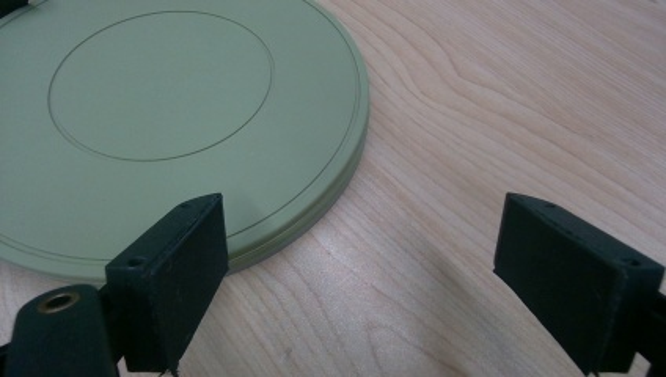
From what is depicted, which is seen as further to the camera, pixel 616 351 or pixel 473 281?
pixel 473 281

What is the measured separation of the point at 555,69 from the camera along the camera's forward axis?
177 mm

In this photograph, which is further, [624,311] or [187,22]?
[187,22]

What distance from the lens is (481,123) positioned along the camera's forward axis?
0.510 feet

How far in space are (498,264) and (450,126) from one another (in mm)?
78

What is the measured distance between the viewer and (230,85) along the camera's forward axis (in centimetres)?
13.6

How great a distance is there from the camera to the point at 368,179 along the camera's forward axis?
136mm

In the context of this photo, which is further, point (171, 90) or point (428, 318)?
point (171, 90)

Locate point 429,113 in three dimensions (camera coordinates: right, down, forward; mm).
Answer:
(44, -34, 156)

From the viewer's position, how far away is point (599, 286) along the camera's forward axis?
64mm

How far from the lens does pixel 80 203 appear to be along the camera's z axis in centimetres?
11.0

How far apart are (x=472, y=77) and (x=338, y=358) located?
14.3 cm

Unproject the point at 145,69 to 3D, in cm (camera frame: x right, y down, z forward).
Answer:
(-7.4, -4.7, 13.3)

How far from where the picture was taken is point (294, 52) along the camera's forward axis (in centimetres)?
14.7

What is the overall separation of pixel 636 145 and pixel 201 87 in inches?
7.63

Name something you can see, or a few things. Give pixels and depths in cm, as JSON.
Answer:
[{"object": "plate", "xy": [156, 118], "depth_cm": 12.7}]

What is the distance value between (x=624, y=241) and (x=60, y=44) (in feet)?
0.78

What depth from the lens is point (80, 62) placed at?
0.14 m
